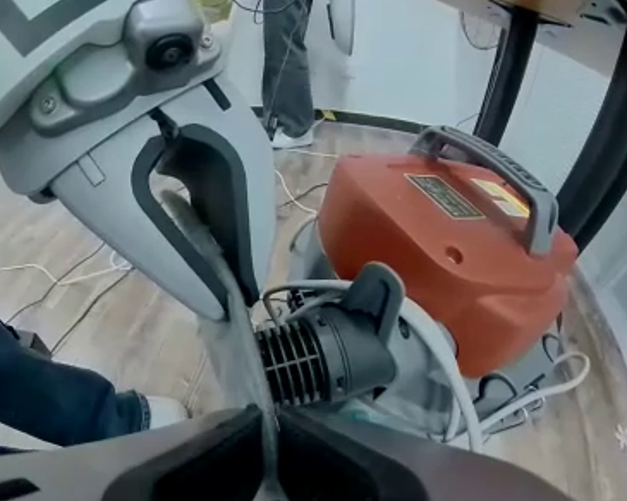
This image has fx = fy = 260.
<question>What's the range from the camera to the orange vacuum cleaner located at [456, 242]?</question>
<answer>14.7cm.</answer>
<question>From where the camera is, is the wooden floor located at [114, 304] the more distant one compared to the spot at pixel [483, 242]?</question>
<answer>Yes.</answer>
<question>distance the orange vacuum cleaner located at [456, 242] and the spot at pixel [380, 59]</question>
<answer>192.5cm.</answer>
